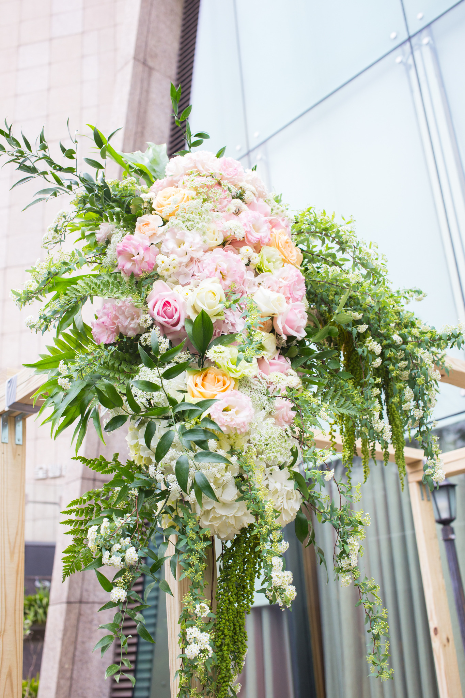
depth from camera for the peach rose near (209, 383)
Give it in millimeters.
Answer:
About 986 mm.
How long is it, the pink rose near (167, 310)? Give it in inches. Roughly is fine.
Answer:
About 3 in.
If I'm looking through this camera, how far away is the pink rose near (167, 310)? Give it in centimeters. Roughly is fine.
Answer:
About 102 cm.
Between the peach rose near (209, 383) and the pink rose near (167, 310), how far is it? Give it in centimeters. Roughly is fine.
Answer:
About 11 cm.
